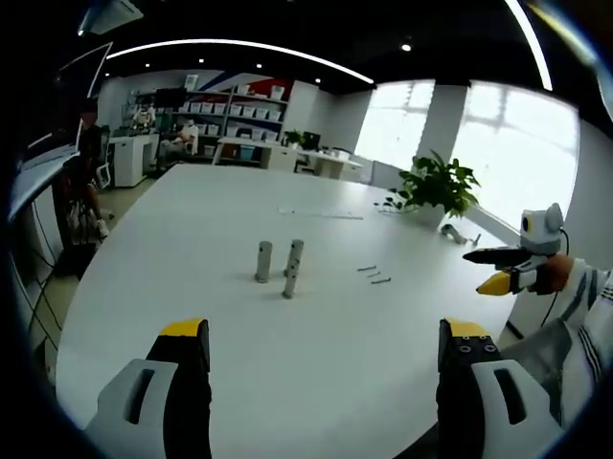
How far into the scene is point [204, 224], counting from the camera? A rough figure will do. 40cm
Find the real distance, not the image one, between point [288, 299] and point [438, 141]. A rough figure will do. 303cm
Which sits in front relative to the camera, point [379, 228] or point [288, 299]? point [288, 299]
